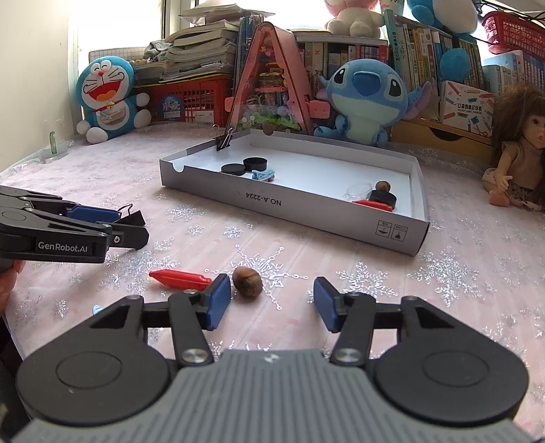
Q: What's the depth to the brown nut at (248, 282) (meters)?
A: 0.16
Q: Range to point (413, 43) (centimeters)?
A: 42
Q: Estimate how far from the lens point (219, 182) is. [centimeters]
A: 26
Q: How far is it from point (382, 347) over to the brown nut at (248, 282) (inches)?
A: 4
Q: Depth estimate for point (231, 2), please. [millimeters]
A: 500
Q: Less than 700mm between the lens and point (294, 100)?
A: yes
